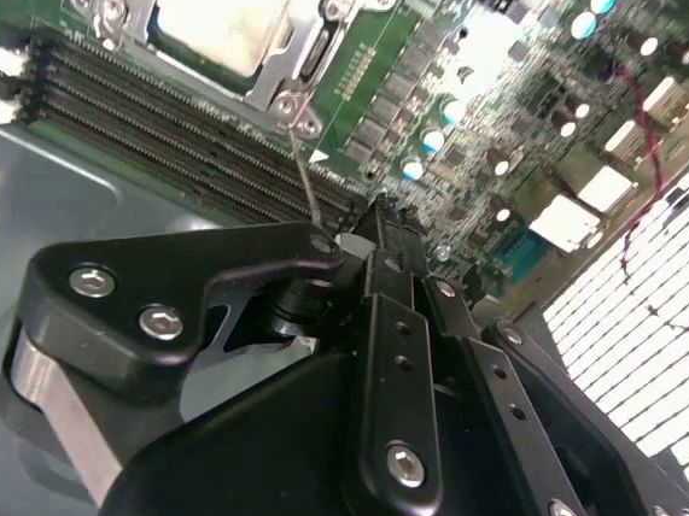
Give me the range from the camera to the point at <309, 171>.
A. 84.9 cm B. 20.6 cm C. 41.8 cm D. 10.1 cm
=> B.
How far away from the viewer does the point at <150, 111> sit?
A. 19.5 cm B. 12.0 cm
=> A.
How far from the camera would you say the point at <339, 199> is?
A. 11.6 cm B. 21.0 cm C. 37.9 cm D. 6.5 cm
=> B.
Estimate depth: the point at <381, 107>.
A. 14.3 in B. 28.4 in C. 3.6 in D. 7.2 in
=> D.
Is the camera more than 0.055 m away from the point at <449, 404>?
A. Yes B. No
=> A.
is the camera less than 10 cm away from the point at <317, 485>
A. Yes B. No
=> A.
